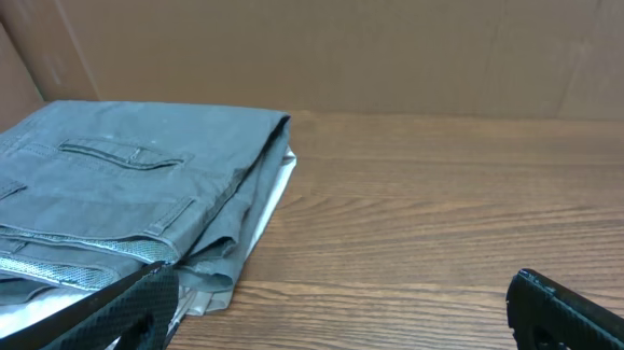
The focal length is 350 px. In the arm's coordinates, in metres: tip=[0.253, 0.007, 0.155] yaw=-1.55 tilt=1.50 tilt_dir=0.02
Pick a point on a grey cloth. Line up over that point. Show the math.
Grey cloth: pixel (125, 172)
Where the gripper would land: below the picture
Gap right in the picture ≈ -0.199 m
Gap up in the picture ≈ 0.203 m
Picture right, in the arm's axes = (cos(yaw), sin(yaw)) = (cos(-1.55), sin(-1.55)) = (0.021, -1.000)
Picture up, in the arm's axes = (-sin(yaw), cos(yaw)) = (1.000, 0.021)
Move = gap right × picture right + gap up × picture up = -0.199 × (0.021, -1.000) + 0.203 × (1.000, 0.021) = (0.199, 0.203) m
New position = tip + move = (0.253, 0.007) + (0.199, 0.203) = (0.452, 0.210) m
Length of the move = √(0.199² + 0.203²) = 0.284 m
Lined up to begin with (within 0.02 m)? 0.284 ≥ 0.02, so no
